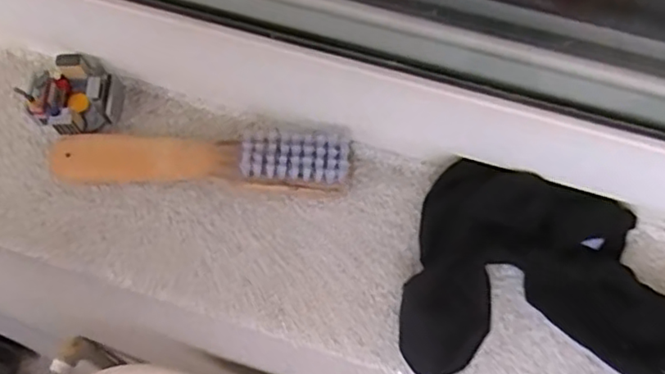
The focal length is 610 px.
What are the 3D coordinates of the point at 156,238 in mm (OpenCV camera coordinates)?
(-120, 35, 417)

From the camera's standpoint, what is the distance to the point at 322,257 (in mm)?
404

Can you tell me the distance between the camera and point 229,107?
444 mm

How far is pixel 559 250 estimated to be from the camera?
0.370 m

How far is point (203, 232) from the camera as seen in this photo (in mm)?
419

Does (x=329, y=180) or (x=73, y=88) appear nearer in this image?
(x=329, y=180)

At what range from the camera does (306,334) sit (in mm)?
384

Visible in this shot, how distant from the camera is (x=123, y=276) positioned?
40.4 centimetres

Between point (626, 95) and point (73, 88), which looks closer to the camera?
point (626, 95)

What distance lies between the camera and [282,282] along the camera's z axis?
397 millimetres

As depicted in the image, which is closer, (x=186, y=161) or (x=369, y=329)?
(x=369, y=329)

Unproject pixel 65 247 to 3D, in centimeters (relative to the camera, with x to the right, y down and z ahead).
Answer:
(-17.8, 4.0, 40.8)

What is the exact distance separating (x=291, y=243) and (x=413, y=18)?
0.533ft

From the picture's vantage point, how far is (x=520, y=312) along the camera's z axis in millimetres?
389

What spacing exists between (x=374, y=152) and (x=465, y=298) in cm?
12.2

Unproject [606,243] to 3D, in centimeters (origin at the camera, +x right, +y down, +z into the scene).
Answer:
(16.9, 3.5, 37.7)

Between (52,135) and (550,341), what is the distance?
0.365 meters

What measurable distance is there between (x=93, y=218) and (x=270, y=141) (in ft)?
0.442

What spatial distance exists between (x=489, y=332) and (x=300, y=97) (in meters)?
0.195

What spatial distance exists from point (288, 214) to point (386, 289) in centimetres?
8.3

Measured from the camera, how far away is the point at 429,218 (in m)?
0.381
